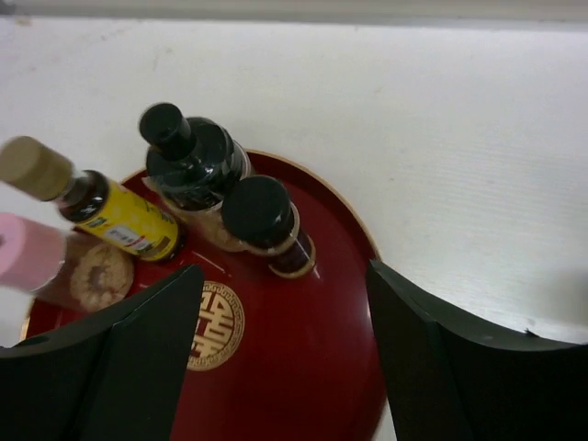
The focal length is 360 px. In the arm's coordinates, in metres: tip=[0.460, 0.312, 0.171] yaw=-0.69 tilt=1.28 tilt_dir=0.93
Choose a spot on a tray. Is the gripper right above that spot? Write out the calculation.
Tray: pixel (303, 367)
Where the gripper would land: (324, 319)
Offset right in the picture ~ -0.017 m
Offset up in the picture ~ -0.034 m
Picture right, in the arm's axes = (cos(yaw), sin(yaw)) = (cos(-0.69), sin(-0.69)) = (0.771, -0.637)
Picture up, in the arm's axes = (-sin(yaw), cos(yaw)) = (0.637, 0.771)
Move = offset right * picture right + offset up * picture up = -0.017 * (0.771, -0.637) + (-0.034) * (0.637, 0.771) = (-0.035, -0.015) m
Goal = tip + move = (0.460, 0.312) + (-0.035, -0.015) = (0.425, 0.297) m
Distance to move = sqrt((-0.035)**2 + (-0.015)**2) = 0.038 m
Lined up (within 0.02 m)? 0.038 >= 0.02, so no
